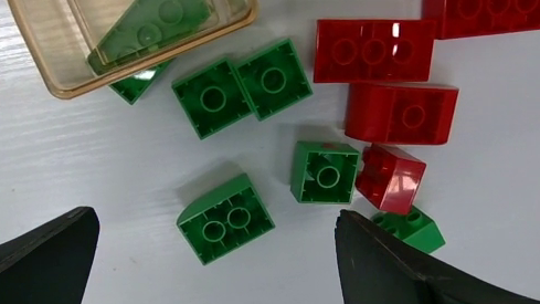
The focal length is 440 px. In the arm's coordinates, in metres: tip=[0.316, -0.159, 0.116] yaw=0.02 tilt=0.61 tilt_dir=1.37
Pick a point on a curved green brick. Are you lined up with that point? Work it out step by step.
Curved green brick: at (326, 167)
Going straight down, the gripper lands at: (189, 148)
Offset right in the image ~ 0.074 m
Offset up in the image ~ -0.007 m
Image right, in the arm's axes = (cos(yaw), sin(yaw)) = (cos(0.02), sin(0.02)) = (1.000, 0.020)
Image up, in the arm's axes = (-sin(yaw), cos(yaw)) = (-0.020, 1.000)
Move = offset right * image right + offset up * image up = 0.074 * (1.000, 0.020) + (-0.007) * (-0.020, 1.000) = (0.074, -0.006) m
Target = tip + move = (0.316, -0.159) + (0.074, -0.006) = (0.390, -0.165) m
Length of the move = sqrt(0.074**2 + (-0.006)**2) = 0.074 m
Lined up (within 0.02 m)? 0.074 >= 0.02, so no
